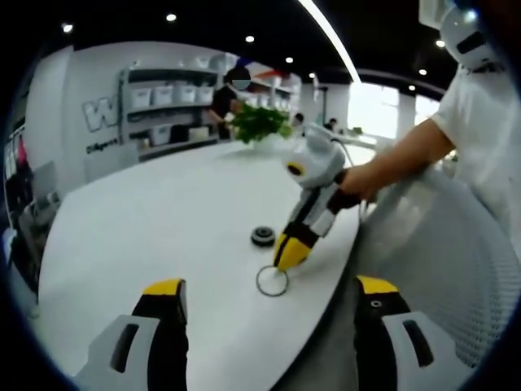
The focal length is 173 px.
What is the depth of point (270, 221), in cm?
36.8
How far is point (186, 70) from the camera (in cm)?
165.4
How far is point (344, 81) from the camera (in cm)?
397.6
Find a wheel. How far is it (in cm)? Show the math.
Position in the image: (263, 236)
Edges: (250, 236), (274, 236)
Size in the image = 274 - 250 = 24 px
Physical size: about 4.0 cm
Depth = focal length * physical size / size in the image = 173 * 4.0 / 24 = 28.8 cm
